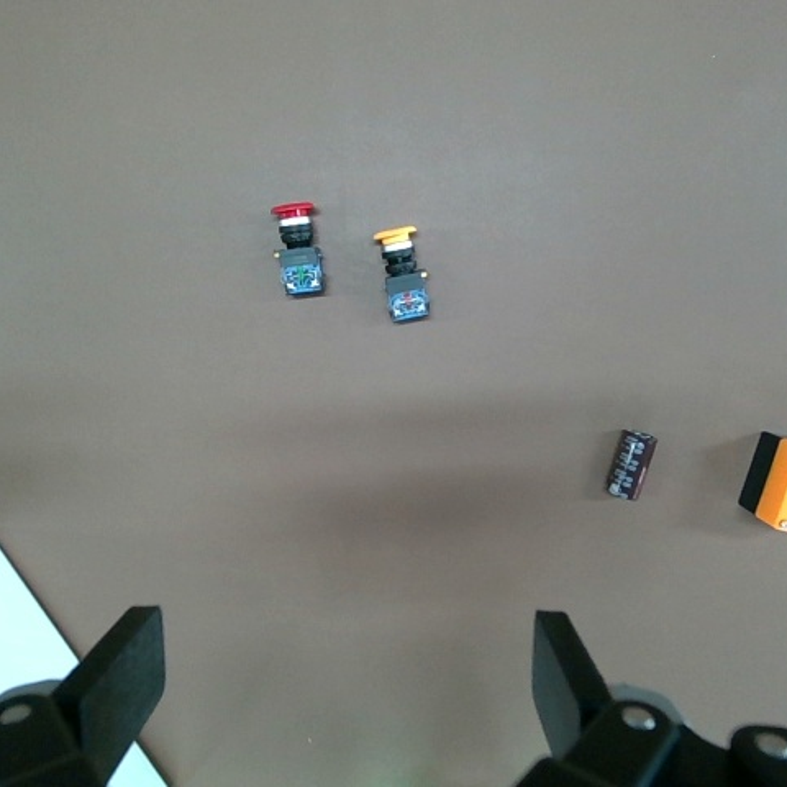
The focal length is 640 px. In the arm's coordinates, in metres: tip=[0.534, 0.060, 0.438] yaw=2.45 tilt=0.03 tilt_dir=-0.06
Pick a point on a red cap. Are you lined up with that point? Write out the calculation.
Red cap: at (295, 209)
Going straight down, the gripper lands at: (391, 396)
Offset right in the image ≈ -0.081 m
Offset up in the image ≈ 0.168 m
Image right, in the arm's axes = (cos(yaw), sin(yaw)) = (cos(2.45), sin(2.45)) = (-0.770, 0.638)
Image up, in the arm's axes = (-sin(yaw), cos(yaw)) = (-0.638, -0.770)
Move = offset right × image right + offset up × image up = -0.081 × (-0.770, 0.638) + 0.168 × (-0.638, -0.770) = (-0.045, -0.181) m
New position = tip + move = (0.534, 0.060) + (-0.045, -0.181) = (0.489, -0.121) m
Length of the move = √((-0.045)² + (-0.181)²) = 0.187 m
Lined up (within 0.02 m)? 0.187 ≥ 0.02, so no
